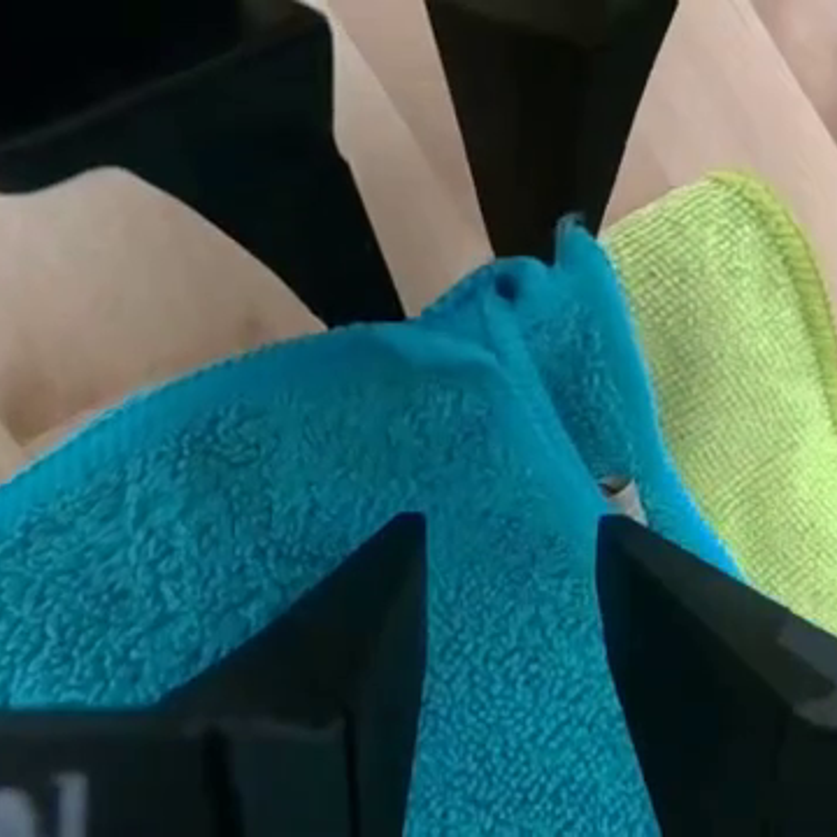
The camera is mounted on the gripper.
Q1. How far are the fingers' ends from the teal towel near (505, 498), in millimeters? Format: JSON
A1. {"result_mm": 18}

